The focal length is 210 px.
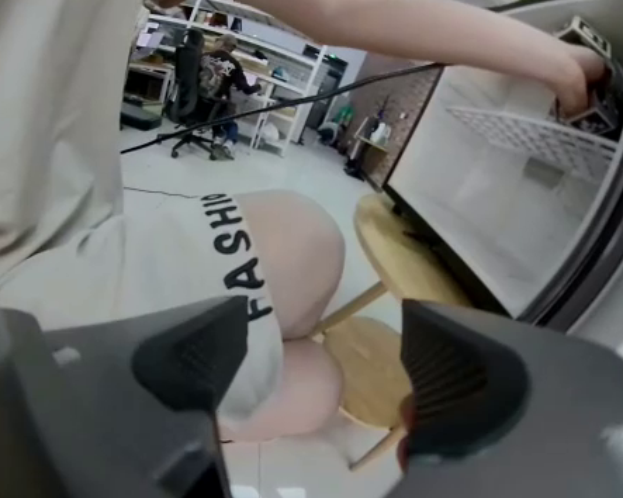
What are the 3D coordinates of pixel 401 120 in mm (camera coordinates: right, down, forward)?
(1554, -2138, 2973)

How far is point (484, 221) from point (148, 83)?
390.4cm

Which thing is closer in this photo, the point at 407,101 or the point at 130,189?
the point at 130,189

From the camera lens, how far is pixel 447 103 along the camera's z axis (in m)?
0.337

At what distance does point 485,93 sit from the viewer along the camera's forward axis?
314mm

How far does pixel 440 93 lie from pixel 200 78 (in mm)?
2082

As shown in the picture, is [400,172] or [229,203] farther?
[400,172]

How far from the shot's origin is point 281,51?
2014mm

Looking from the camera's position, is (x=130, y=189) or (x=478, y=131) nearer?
(x=478, y=131)

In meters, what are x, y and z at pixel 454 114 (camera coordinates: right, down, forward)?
(0.325, -0.284, 0.350)

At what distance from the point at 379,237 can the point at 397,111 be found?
12.704ft

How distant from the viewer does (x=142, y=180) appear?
4.264ft

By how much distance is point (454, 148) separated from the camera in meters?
0.401

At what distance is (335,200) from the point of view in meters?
2.462

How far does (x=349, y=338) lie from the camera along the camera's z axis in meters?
0.705

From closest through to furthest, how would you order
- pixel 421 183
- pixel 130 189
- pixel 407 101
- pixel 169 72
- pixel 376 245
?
pixel 376 245 → pixel 421 183 → pixel 130 189 → pixel 169 72 → pixel 407 101

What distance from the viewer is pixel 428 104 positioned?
354mm

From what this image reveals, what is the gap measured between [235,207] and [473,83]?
54.9 cm

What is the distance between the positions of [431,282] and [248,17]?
3.832 m

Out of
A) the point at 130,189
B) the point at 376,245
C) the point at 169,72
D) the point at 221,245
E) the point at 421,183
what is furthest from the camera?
the point at 169,72

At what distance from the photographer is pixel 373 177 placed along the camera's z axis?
11.730 ft

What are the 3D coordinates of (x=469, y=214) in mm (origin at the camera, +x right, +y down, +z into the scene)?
(382, -67, 436)

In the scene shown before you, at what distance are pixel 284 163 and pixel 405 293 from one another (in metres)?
2.800
